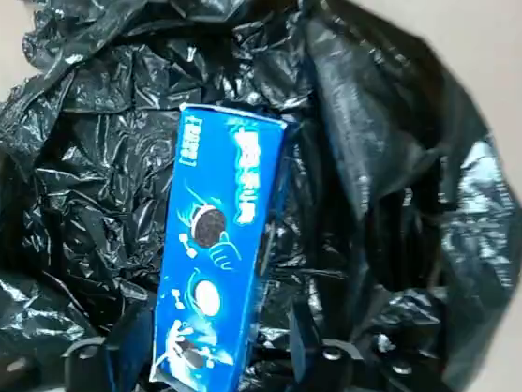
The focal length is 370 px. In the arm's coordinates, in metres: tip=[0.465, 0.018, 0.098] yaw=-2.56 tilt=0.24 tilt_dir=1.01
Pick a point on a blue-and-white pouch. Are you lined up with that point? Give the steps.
Blue-and-white pouch: at (218, 248)
Where the gripper would land: (242, 276)
Error right in the picture ≈ -0.013 m
Error up in the picture ≈ 0.015 m
Picture right, in the arm's axes = (cos(yaw), sin(yaw)) = (cos(-2.56), sin(-2.56)) = (-0.836, -0.549)
Picture up, in the arm's axes = (-sin(yaw), cos(yaw)) = (0.549, -0.836)
Move = error right × picture right + error up × picture up = -0.013 × (-0.836, -0.549) + 0.015 × (0.549, -0.836) = (0.019, -0.005) m
Target = tip + move = (0.465, 0.018) + (0.019, -0.005) = (0.484, 0.013) m
Distance to move = √(0.019² + (-0.005)²) = 0.01965 m
Lined up (within 0.02 m)? 0.01965 < 0.02, so yes
